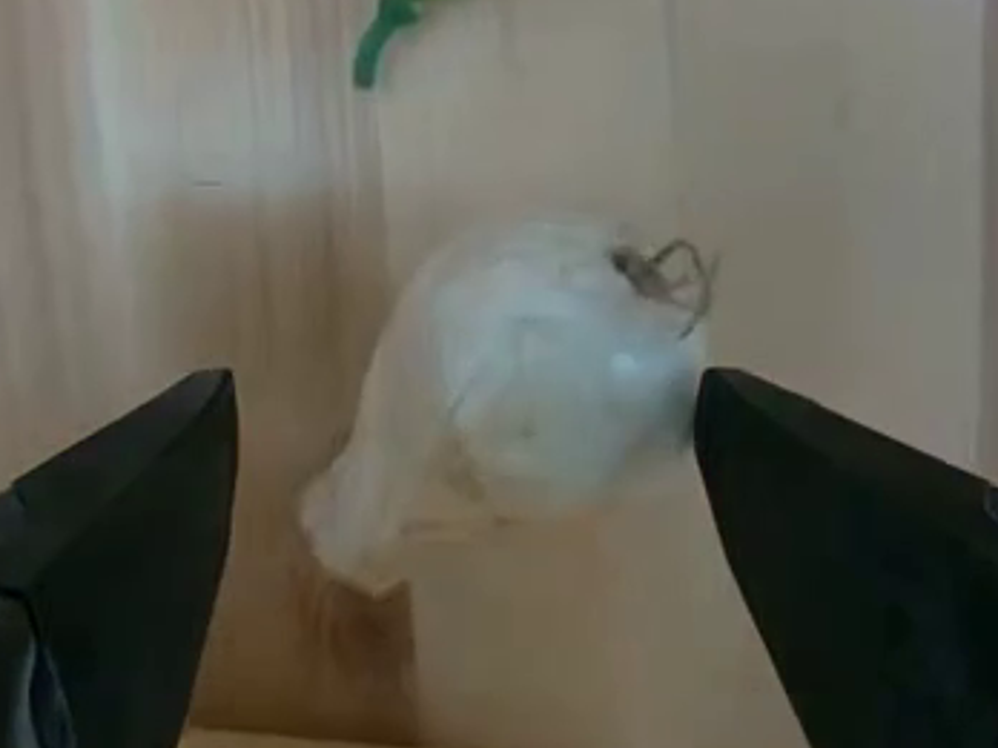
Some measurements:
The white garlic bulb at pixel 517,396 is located 0.3 inches from the end effector's fingertips.
